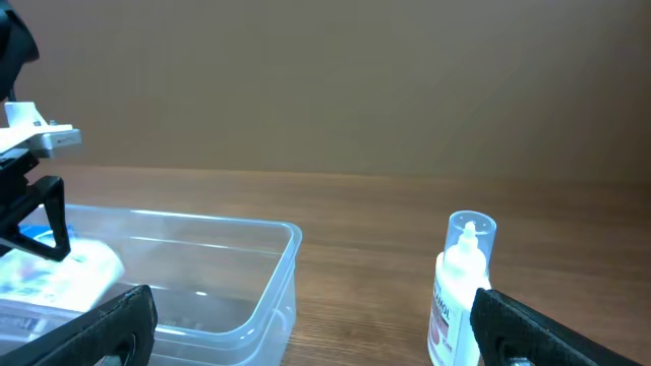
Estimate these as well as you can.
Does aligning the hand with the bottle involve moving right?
yes
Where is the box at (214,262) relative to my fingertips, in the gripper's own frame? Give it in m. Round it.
left by 0.11, down by 0.14 and forward by 0.20
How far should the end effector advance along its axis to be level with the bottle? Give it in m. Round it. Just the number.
0.11
